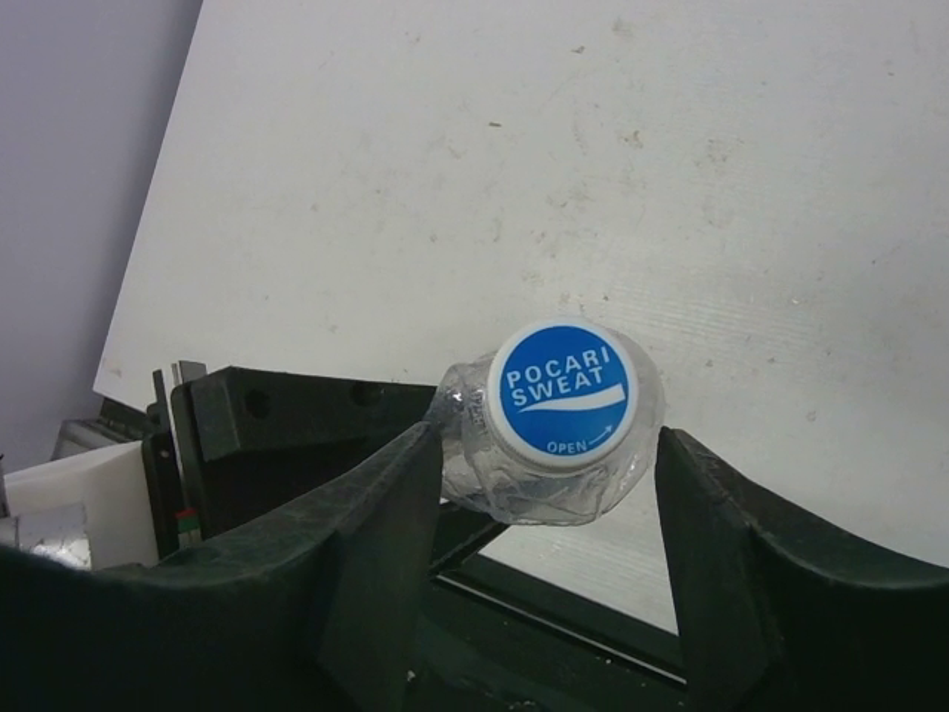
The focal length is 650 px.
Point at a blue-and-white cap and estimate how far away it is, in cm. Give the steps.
Position in the image: (561, 393)
Edges: (487, 393), (636, 393)
Apparent span = 636 - 487 = 149 px
True span ~ 3.0 cm
Depth = focal length * true span / apparent span = 650 * 3.0 / 149 = 13.1 cm
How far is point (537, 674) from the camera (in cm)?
48.9
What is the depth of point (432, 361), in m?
0.55
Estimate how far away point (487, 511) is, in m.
0.18
